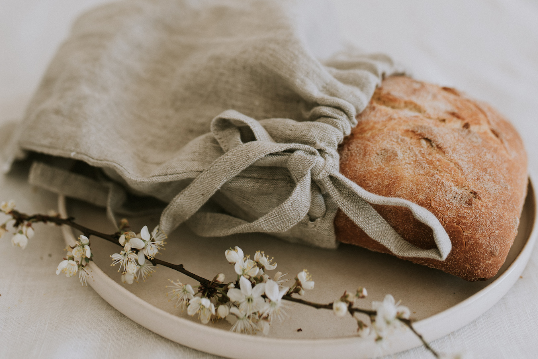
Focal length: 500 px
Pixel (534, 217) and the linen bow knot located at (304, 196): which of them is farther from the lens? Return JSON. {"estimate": "pixel (534, 217)"}
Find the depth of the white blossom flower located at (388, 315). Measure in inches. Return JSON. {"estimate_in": 8.8}
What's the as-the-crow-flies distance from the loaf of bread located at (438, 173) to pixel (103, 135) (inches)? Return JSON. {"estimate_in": 8.7}
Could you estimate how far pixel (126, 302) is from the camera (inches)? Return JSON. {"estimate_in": 11.2}
